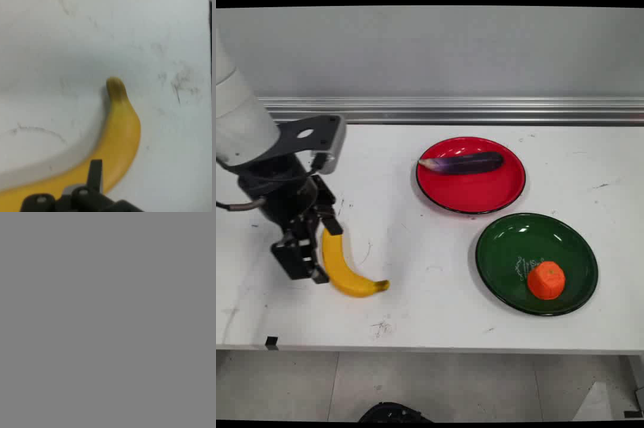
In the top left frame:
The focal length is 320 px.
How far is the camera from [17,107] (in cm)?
32.6

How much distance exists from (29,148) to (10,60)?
90 millimetres

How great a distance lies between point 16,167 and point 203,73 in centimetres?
22.1

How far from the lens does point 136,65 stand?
33.8 cm

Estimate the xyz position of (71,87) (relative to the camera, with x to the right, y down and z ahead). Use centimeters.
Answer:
(-3.6, -1.9, 33.2)

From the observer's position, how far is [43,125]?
1.077 feet

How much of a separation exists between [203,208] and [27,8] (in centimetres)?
28.2

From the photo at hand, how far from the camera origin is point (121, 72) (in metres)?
0.34

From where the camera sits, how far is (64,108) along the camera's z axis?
33.0 cm

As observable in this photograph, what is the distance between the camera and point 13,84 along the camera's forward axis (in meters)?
0.33

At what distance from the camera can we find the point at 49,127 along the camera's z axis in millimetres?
329

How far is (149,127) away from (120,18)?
0.12 meters

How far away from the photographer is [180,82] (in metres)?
0.34

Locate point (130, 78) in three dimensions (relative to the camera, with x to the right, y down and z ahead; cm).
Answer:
(2.6, -2.9, 33.8)

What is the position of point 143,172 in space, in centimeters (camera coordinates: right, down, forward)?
(4.1, 7.1, 33.9)

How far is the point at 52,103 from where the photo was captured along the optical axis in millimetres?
329

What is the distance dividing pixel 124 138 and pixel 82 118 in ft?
0.17

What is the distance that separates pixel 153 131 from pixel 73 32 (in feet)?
0.44
